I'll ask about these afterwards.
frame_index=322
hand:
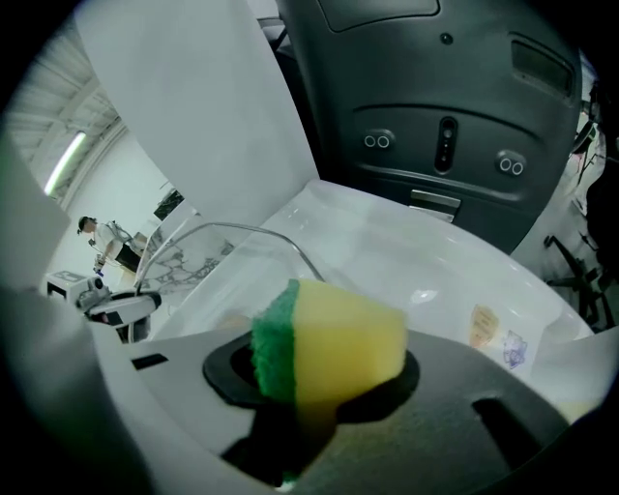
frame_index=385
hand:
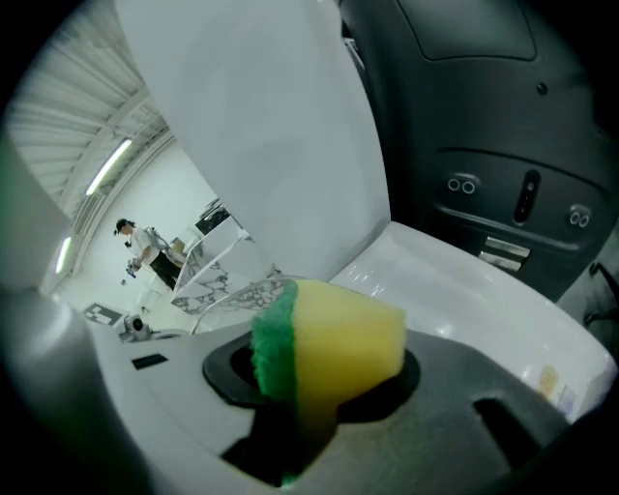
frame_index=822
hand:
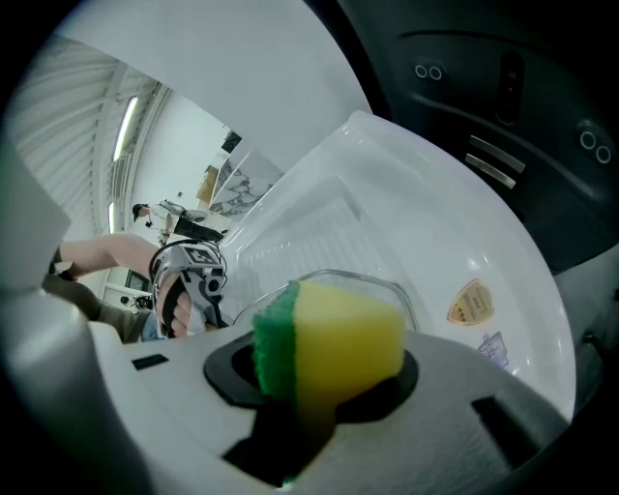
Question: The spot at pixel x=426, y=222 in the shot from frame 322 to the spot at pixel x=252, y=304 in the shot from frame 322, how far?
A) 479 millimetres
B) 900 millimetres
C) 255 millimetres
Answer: C

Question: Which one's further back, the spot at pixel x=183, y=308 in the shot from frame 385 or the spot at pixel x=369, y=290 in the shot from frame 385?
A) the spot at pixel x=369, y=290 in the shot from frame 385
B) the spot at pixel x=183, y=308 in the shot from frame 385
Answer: B

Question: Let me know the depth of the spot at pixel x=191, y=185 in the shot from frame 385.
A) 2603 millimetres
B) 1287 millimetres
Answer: A

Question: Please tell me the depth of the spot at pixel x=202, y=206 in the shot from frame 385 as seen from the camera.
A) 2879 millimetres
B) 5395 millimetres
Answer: A

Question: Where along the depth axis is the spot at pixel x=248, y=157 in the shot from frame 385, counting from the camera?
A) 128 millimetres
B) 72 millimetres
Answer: A

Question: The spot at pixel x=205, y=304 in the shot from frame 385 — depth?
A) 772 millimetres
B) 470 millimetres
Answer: B

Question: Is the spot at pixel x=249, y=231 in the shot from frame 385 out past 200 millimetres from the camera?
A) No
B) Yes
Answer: A

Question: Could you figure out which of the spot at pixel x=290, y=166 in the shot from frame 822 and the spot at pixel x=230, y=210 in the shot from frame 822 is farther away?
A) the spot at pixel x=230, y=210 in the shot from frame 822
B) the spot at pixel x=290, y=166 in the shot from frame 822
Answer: A

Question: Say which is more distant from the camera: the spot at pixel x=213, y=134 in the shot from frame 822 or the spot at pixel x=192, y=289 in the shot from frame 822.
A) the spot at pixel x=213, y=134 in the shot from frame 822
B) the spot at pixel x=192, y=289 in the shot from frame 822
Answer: A

